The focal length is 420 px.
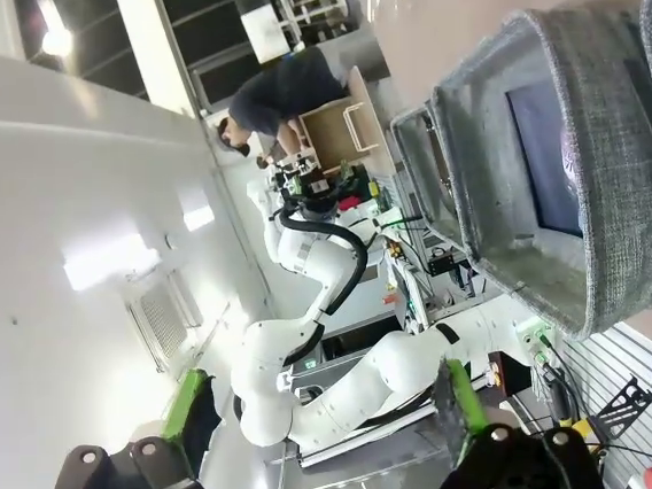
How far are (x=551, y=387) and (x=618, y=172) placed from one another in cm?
76.3

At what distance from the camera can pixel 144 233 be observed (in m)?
3.028

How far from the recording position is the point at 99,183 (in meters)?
2.597

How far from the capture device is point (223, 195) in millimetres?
5225

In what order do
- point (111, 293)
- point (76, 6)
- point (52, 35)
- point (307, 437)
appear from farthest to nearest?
1. point (76, 6)
2. point (52, 35)
3. point (111, 293)
4. point (307, 437)

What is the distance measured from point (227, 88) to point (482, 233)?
16.527ft

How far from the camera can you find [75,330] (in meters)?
1.906

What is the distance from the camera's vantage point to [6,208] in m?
1.644

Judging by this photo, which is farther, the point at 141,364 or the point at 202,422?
the point at 141,364

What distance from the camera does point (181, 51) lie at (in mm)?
4691

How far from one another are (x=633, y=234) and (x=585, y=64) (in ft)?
0.337

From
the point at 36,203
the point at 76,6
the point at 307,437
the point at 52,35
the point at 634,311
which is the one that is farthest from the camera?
the point at 76,6

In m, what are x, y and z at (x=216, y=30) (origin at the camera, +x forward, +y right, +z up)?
(4.605, -1.344, 2.685)

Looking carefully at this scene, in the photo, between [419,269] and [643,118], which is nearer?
[643,118]

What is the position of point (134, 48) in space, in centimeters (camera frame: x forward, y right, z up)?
(444.9, -237.3, 248.5)

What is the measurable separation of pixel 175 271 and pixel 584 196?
336.0cm

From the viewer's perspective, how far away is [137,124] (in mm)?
3460

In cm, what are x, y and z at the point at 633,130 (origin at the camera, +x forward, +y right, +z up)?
(19.0, 18.0, 6.8)

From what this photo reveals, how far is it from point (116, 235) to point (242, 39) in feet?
10.610

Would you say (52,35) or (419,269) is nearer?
(419,269)

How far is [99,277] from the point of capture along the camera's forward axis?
7.494 ft

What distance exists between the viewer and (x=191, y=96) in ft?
15.698

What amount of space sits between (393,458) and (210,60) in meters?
4.957
